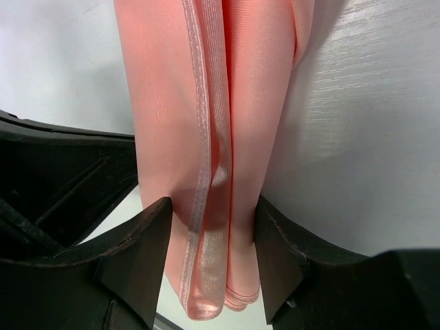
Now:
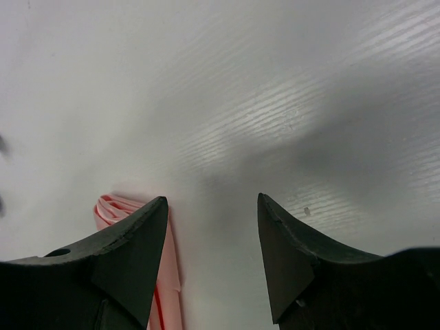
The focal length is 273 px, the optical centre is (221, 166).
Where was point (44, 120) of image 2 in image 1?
out of view
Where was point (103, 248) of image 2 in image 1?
on the gripper
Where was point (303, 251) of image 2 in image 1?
on the gripper
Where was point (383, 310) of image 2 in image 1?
on the gripper
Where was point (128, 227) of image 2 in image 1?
on the gripper
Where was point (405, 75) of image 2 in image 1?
out of view
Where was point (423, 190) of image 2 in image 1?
out of view
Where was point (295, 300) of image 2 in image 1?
on the gripper
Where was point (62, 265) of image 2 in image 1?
on the gripper
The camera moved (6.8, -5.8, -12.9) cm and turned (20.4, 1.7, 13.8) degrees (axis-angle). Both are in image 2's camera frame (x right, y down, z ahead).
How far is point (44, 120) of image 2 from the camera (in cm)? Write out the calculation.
Match in image 1: out of view, so can't triangulate
Depth by eye: about 29.9 cm
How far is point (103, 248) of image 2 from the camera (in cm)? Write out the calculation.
Match in image 1: it moves with the camera, so can't triangulate
Depth by eye: about 7.8 cm
